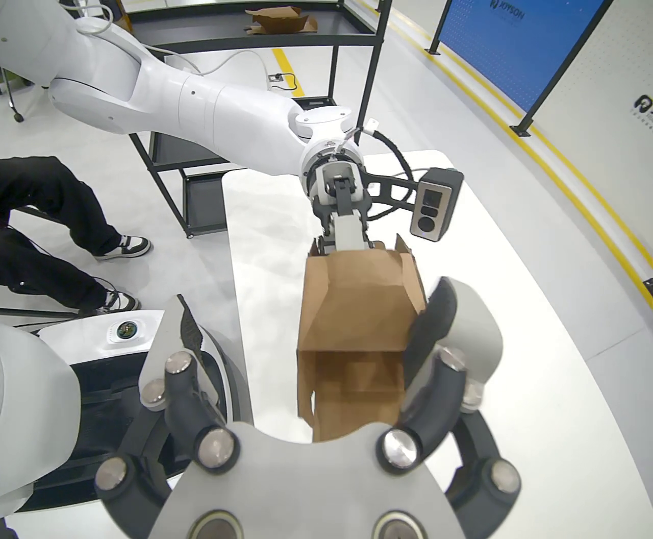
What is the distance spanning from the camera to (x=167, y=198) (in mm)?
851

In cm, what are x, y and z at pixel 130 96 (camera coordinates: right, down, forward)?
(-22.0, -19.8, 26.5)

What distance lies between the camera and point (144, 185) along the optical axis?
1.15 meters

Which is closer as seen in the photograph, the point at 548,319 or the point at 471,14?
the point at 548,319

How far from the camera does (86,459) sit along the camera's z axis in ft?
1.68

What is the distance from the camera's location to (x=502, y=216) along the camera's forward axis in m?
1.23

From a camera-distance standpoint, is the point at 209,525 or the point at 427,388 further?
the point at 427,388

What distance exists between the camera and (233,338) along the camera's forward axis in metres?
0.85

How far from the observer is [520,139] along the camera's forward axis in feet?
4.81

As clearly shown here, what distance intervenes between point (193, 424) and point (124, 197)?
1421 millimetres

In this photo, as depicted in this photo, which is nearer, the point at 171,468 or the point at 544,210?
the point at 171,468

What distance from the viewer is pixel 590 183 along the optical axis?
129.2cm

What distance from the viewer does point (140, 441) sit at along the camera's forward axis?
6.8 centimetres

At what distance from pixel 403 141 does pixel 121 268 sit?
1540 millimetres

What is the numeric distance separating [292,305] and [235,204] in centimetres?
25.5

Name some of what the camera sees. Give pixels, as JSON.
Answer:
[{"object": "cardboard box", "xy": [357, 300]}]

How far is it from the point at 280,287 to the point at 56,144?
181.8 cm

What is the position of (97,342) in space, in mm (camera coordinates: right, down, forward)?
(-511, 166, 540)
